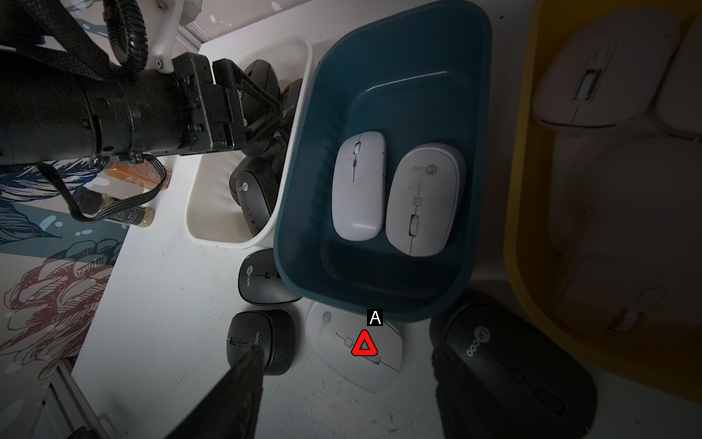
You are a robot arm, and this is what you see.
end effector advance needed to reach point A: 7.5 cm.
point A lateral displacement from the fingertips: Right by 1.2 cm.
